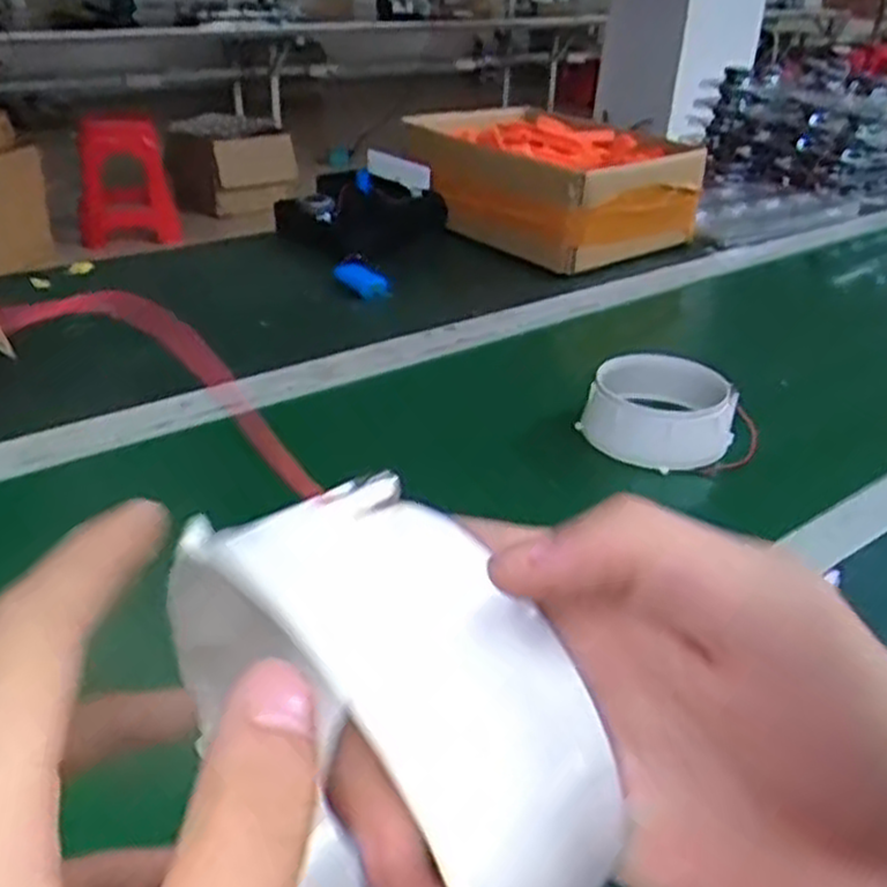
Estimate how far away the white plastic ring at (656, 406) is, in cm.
76.1
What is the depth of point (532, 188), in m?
1.161
